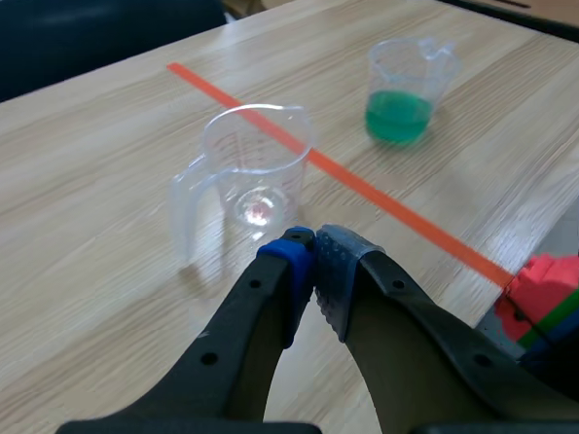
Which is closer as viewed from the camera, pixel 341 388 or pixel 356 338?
pixel 356 338

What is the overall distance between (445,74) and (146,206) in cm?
34.3

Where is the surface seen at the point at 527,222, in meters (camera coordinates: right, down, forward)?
(0.231, 0.005, 0.370)

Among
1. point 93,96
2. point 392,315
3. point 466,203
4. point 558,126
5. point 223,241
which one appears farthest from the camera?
point 93,96

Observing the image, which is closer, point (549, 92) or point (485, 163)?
point (485, 163)

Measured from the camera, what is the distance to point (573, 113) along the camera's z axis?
0.501 meters

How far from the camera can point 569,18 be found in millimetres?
695

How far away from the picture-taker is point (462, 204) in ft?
1.263

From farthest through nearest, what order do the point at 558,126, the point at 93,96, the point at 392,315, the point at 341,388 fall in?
the point at 93,96
the point at 558,126
the point at 341,388
the point at 392,315

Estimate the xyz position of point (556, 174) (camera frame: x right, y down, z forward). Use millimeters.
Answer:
(291, -46, 418)

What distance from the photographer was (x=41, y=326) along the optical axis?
28.9 cm

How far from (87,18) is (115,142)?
305mm

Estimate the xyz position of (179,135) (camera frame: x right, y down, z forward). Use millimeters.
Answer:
(-131, -97, 457)

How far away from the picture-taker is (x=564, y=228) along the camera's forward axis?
385 mm

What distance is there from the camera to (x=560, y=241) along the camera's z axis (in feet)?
1.235

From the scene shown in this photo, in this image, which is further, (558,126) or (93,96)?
(93,96)

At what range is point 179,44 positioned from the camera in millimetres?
624

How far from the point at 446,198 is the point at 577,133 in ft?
0.732

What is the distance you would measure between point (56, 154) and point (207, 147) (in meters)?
0.230

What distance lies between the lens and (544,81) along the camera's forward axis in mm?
555

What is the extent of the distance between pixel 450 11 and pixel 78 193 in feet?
2.381

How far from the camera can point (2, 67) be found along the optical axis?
1.801 ft

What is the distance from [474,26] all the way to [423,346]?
2.553 feet
